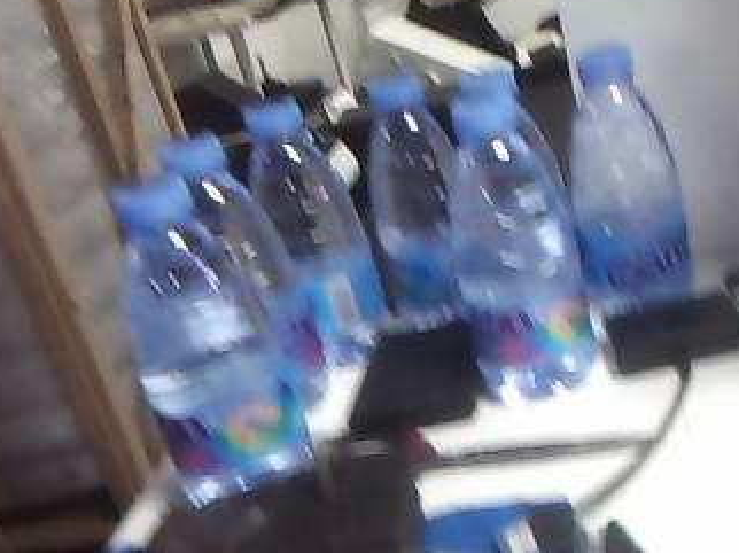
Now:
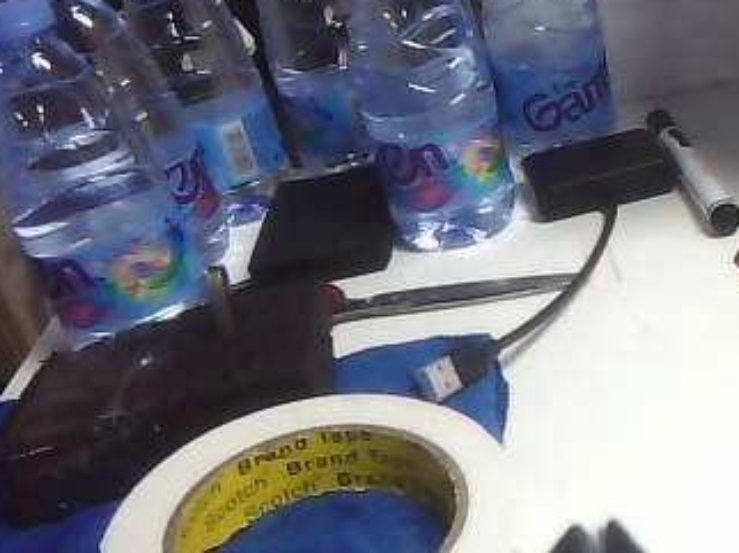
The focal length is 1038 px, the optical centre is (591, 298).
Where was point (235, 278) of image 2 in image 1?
[336, 431]
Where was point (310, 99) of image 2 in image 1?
[412, 260]
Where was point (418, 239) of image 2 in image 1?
[503, 391]
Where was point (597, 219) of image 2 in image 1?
[672, 376]
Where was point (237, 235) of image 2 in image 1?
[339, 384]
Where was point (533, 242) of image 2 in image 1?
[611, 394]
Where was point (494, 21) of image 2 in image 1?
[583, 193]
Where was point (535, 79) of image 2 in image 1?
[619, 245]
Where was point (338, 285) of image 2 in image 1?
[428, 437]
